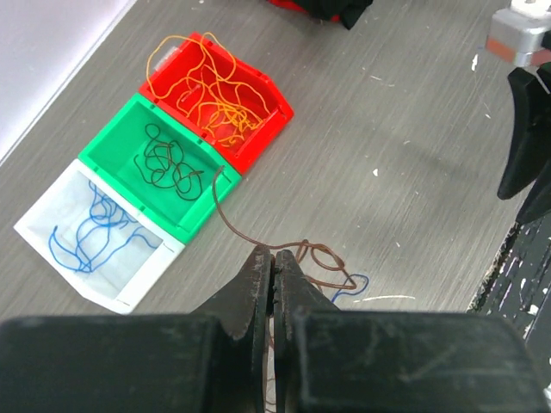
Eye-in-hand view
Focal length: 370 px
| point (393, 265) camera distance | 50 centimetres. |
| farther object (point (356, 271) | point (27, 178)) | Point (27, 178). |
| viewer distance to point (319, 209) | 53 centimetres. |
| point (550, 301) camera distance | 46 centimetres. |
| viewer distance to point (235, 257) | 52 centimetres. |
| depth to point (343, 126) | 56 centimetres. |
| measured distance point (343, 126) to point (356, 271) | 21 centimetres. |
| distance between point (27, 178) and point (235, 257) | 36 centimetres. |
